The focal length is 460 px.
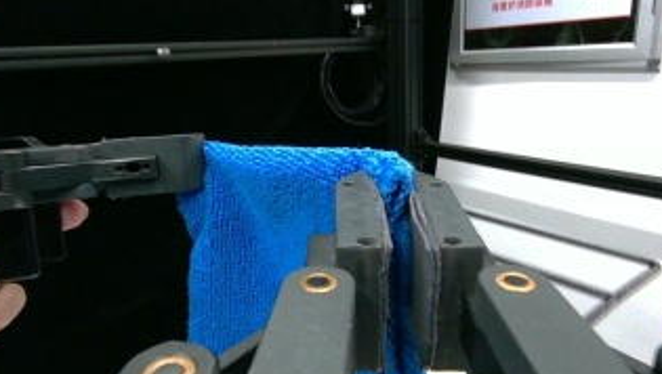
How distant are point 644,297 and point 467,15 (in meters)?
0.963

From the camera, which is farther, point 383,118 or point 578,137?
point 383,118

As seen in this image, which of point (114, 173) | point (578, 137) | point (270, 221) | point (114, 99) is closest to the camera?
point (270, 221)

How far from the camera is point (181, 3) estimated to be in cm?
104.5

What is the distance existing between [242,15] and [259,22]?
0.163ft

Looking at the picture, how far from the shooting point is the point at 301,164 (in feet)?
0.435

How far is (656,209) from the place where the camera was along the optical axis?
1.137 m

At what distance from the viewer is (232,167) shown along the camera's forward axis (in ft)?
0.562

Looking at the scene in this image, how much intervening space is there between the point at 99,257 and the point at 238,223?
3.566 feet

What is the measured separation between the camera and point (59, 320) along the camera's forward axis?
1.103m

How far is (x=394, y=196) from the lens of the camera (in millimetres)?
107

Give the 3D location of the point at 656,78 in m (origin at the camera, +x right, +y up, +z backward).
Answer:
(0.794, 0.264, -1.071)

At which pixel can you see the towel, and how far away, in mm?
[261,244], 164 mm

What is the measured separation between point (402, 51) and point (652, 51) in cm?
62.0

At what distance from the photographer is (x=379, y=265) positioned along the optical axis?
7.7cm

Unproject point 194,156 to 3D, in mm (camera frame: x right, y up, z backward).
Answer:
(-57, 13, -192)

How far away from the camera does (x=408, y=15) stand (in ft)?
4.185

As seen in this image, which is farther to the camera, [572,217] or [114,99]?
[572,217]
